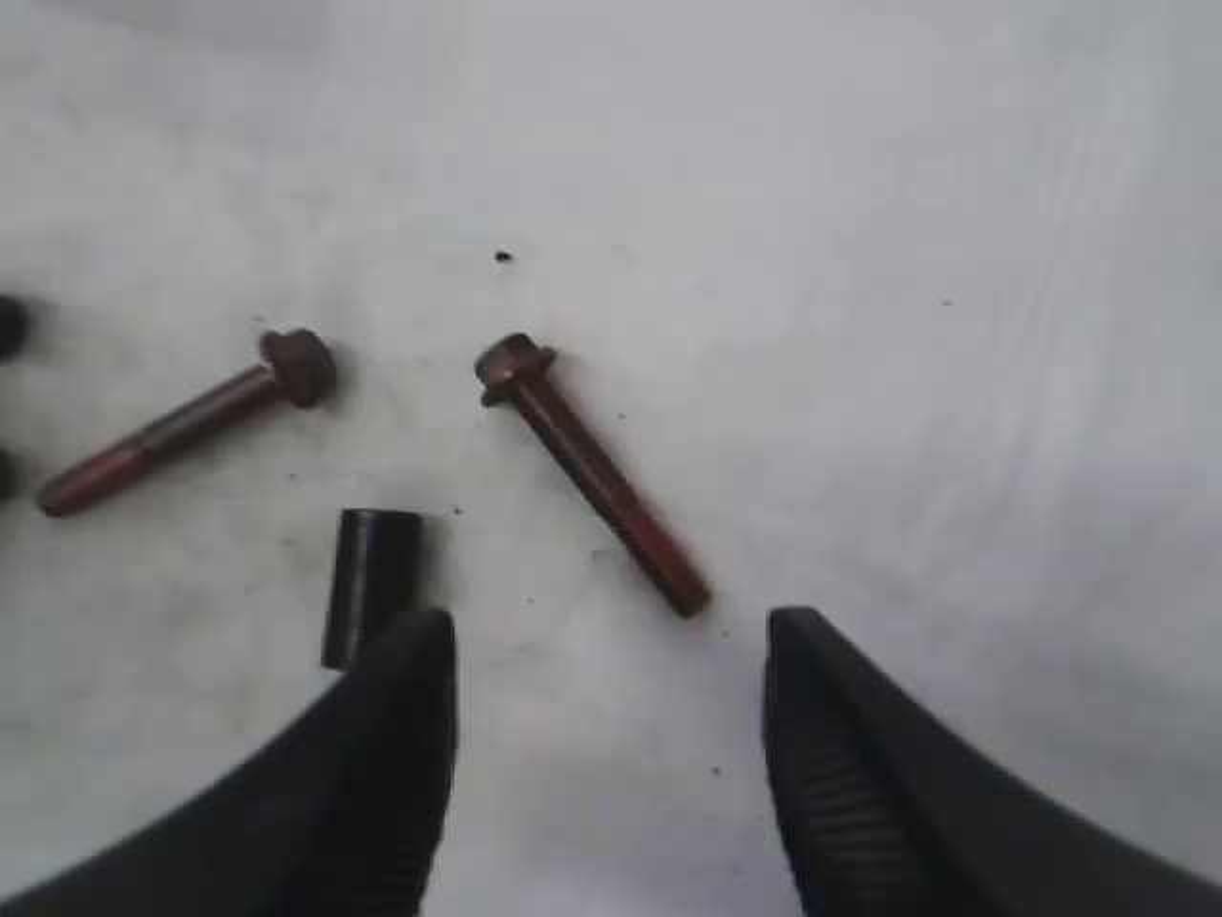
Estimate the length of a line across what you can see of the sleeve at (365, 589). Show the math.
True size ≈ 2.1 cm
Edges: (331, 585), (422, 598)
Apparent size = sqrt((422 - 331)^2 + (598 - 585)^2) = 92 px
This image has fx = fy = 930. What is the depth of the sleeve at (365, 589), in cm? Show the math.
Distance from the camera = focal length * true size / apparent size = 930 * 2.1 / 92 = 21.2 cm
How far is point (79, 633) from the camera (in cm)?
21.4
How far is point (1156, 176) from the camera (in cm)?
21.2
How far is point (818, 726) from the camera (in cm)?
9.6
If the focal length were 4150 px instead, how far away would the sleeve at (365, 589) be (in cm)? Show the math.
Distance from the camera = focal length * true size / apparent size = 4150 * 2.1 / 92 = 94.7 cm
